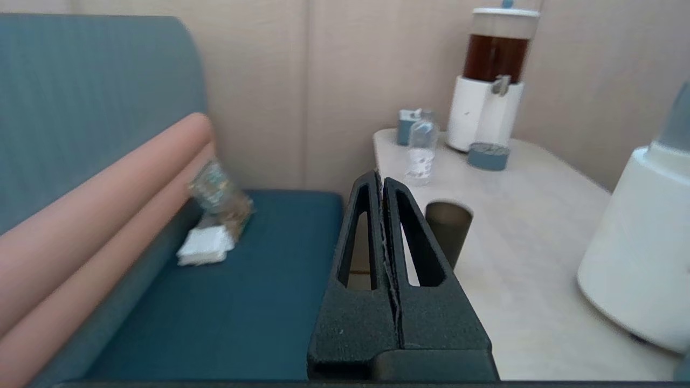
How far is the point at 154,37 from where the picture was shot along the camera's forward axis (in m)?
0.912

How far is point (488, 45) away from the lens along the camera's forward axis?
1.049 meters

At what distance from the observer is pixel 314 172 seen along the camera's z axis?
4.916 ft

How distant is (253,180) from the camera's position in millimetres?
1502

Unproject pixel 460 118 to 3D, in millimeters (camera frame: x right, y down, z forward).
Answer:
(379, -259, 1163)

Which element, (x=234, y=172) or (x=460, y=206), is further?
(x=234, y=172)

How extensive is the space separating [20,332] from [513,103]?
4.125 feet

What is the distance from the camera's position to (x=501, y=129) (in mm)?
1129

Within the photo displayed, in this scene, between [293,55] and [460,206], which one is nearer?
[460,206]

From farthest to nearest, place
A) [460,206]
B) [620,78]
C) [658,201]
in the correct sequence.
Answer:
[620,78]
[460,206]
[658,201]

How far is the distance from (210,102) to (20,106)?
817mm

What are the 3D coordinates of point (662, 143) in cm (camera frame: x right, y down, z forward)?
(42.0, -7.2, 46.5)

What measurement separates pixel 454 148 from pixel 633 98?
0.839m

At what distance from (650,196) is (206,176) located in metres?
1.041

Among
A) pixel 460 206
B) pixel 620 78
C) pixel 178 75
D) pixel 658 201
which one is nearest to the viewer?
pixel 658 201

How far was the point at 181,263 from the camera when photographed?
3.314ft

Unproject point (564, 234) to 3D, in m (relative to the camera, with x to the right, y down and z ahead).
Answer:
(0.468, 0.080, 0.753)

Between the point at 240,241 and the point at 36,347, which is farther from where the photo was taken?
the point at 240,241

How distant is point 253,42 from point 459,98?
0.729m

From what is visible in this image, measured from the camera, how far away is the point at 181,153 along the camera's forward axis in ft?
3.209

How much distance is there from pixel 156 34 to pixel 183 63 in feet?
0.484

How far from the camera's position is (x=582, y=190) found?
0.965 m

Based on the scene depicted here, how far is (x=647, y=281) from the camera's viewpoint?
0.469 m
